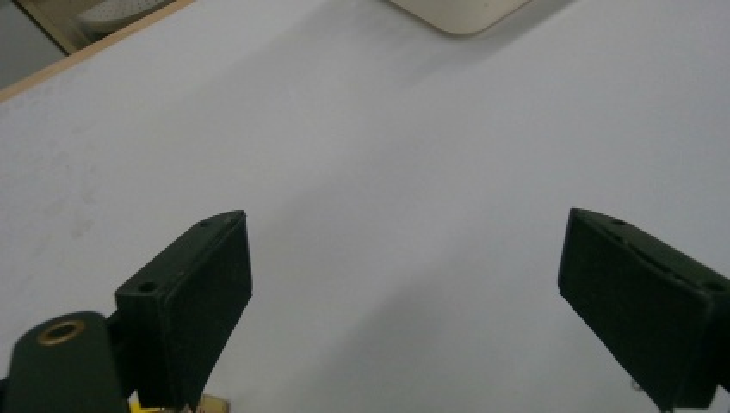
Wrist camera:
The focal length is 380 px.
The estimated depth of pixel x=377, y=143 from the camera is 20.0 cm.
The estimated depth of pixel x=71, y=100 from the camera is 27.9 cm.
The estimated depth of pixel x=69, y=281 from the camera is 18.9 cm.
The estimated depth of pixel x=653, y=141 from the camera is 17.0 cm.
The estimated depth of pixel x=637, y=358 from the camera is 7.5 cm.
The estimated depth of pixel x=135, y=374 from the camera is 6.5 cm.
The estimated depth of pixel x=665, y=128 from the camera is 17.3 cm.
